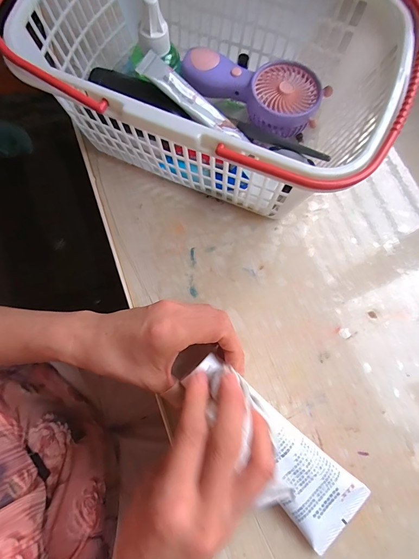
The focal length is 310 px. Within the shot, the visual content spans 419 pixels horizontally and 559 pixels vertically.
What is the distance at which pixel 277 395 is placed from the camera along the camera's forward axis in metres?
0.27

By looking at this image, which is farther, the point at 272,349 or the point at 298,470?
the point at 272,349

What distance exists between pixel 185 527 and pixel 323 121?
36.1 cm

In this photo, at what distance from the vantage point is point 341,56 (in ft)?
0.91

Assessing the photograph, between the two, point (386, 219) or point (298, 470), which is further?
point (386, 219)

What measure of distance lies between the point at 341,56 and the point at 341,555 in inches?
16.54

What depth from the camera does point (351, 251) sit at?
1.002 ft

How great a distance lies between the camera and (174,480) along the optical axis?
177 millimetres

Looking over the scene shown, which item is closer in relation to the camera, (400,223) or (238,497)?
(238,497)

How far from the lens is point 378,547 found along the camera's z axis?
0.787ft

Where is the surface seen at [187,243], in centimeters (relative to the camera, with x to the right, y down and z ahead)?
(-2.2, -3.5, 30.2)

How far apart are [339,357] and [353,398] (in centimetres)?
3.6

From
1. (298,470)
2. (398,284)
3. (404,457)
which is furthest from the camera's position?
(398,284)

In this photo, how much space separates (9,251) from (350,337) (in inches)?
29.36

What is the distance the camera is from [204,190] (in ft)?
1.00

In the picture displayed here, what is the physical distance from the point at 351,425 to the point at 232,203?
23.0 centimetres

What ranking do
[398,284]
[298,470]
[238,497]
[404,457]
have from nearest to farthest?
1. [238,497]
2. [298,470]
3. [404,457]
4. [398,284]

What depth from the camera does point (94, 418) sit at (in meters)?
0.40

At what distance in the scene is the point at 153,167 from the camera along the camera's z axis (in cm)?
30.2

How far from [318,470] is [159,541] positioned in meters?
0.13

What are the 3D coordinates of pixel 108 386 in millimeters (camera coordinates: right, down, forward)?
(-143, 151, 433)

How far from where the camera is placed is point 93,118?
24.9 centimetres

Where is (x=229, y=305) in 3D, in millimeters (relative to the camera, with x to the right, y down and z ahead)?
(19, 24, 289)
